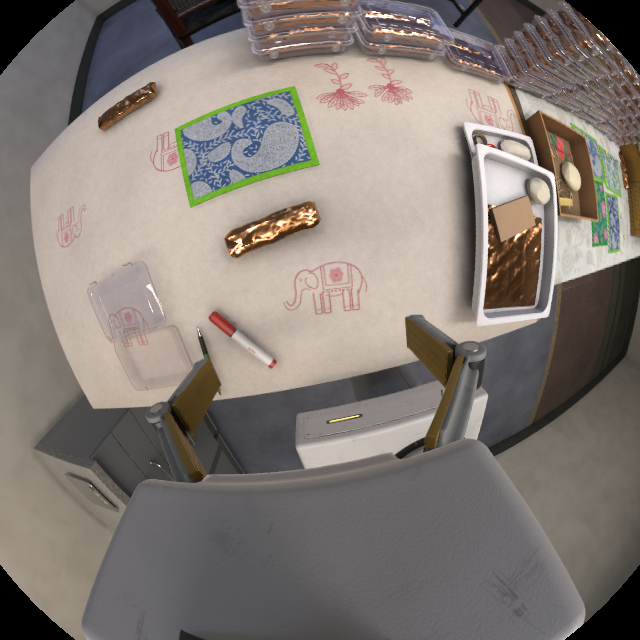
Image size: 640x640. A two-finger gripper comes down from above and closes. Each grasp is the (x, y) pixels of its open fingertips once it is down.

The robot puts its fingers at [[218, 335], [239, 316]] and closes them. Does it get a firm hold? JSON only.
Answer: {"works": true}

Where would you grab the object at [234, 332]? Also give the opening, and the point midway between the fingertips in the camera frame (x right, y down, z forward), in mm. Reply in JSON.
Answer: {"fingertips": [[236, 346], [250, 331]], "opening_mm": 38, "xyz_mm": [-127, 31, 388]}

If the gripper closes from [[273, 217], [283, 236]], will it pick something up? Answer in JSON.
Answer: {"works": false, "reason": "too_narrow"}

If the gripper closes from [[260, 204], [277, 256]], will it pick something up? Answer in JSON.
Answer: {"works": true}

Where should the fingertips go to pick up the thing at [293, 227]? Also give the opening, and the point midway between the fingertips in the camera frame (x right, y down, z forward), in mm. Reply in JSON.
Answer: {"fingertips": [[265, 209], [280, 248]], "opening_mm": 63, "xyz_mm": [-69, -133, 333]}

